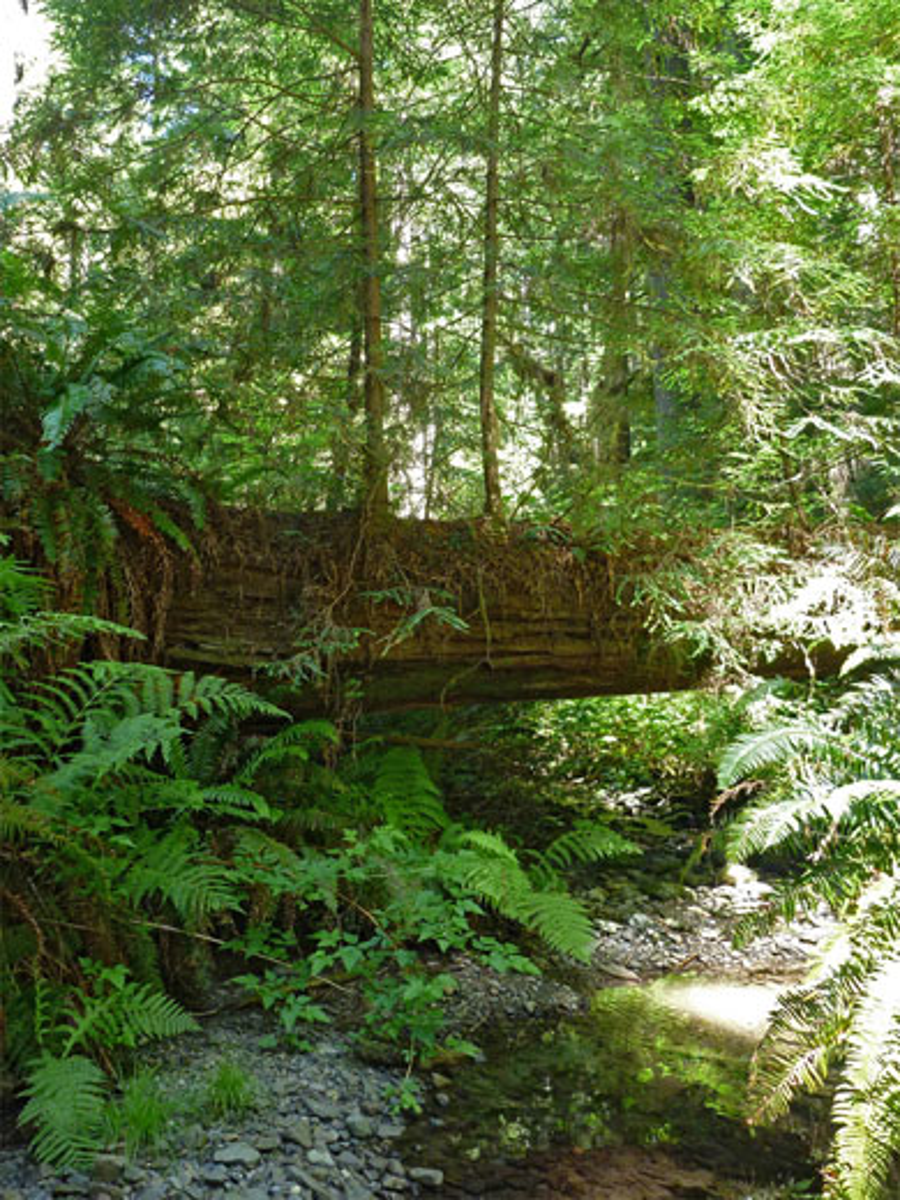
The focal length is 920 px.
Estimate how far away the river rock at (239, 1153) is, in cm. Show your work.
Endpoints: (213, 1153), (260, 1156)
Real size ≈ 15.1 cm
Apparent size = sqrt((260 - 213)^2 + (1156 - 1153)^2) = 47 px
Depth = focal length * real size / apparent size = 920 * 15.1 / 47 = 295.6 cm
